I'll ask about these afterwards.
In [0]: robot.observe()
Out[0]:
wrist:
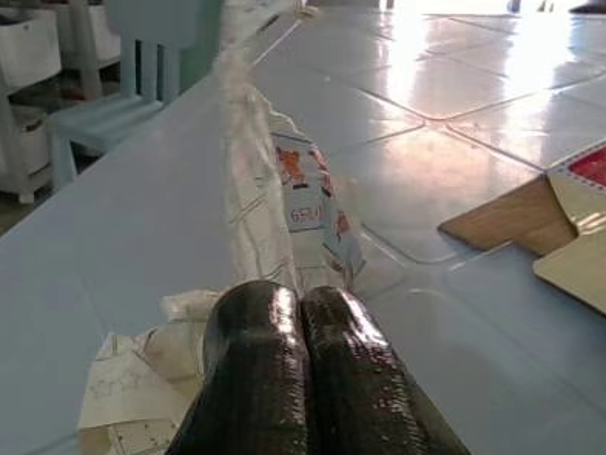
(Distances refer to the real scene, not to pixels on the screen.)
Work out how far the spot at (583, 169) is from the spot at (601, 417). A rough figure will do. 146 millimetres
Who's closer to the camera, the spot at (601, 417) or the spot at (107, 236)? the spot at (601, 417)
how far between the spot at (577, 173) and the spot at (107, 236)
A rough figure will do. 214 millimetres
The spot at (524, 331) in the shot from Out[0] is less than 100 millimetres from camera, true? no
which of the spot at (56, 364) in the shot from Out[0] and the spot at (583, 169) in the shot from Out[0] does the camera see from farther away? the spot at (583, 169) in the shot from Out[0]
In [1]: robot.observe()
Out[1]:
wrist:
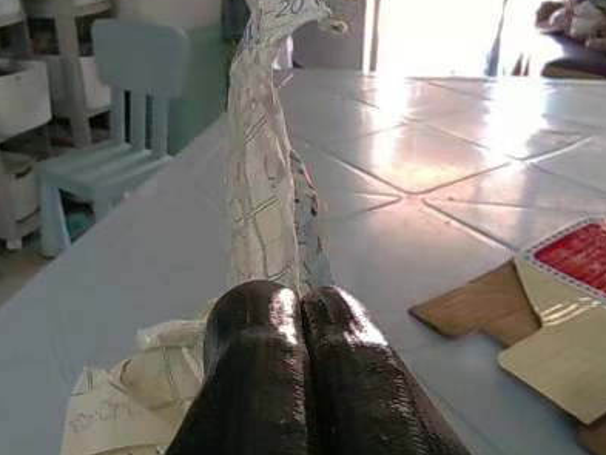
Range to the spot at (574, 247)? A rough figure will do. 309 millimetres
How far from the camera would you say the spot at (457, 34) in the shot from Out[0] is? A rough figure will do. 652 millimetres
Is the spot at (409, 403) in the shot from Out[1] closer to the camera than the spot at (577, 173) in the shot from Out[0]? yes
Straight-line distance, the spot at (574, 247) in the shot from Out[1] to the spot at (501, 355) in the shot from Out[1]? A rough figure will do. 84 millimetres
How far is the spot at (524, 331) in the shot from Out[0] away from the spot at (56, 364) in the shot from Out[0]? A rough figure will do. 159 millimetres
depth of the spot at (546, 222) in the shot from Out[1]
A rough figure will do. 391 millimetres
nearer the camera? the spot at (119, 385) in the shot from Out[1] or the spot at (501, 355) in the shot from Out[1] the spot at (119, 385) in the shot from Out[1]
